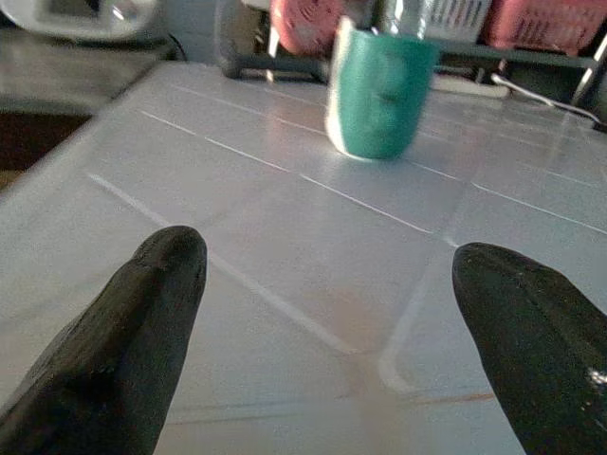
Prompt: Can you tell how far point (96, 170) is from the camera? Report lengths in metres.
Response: Close to 0.246 metres.

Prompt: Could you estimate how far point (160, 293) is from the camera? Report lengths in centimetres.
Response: It's roughly 7.0 centimetres from the lens.

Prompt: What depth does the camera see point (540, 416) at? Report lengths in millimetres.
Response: 69 millimetres or so.

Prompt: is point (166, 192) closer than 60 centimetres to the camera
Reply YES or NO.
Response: YES

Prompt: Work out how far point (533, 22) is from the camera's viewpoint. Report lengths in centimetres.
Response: That's 75.3 centimetres.

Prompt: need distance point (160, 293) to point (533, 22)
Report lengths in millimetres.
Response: That's roughly 933 millimetres.

